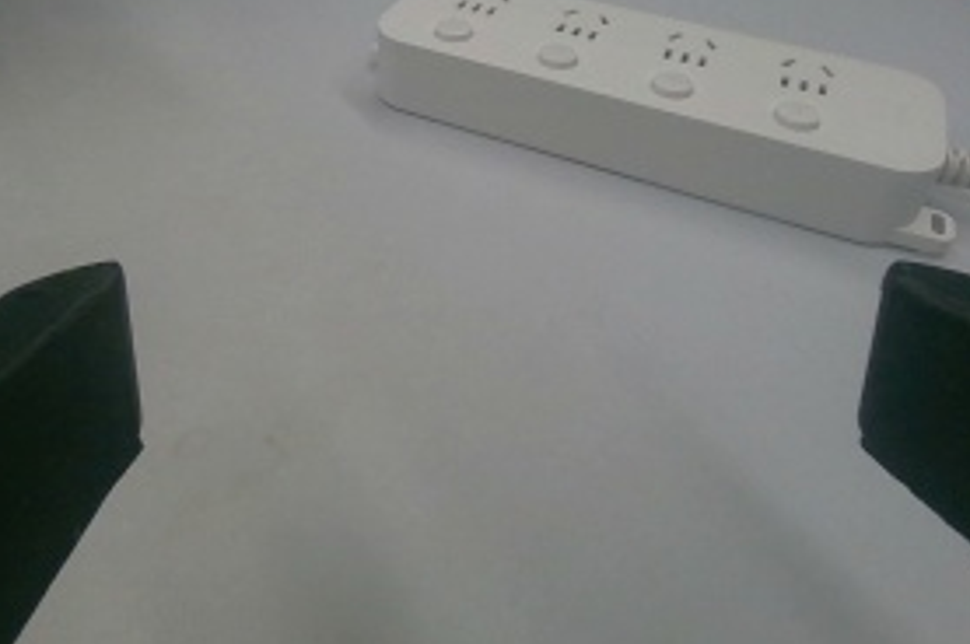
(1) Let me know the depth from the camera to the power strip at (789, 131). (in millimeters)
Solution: About 246 millimeters from the camera.
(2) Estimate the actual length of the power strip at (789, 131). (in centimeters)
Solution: My estimate is 19.1 centimeters.
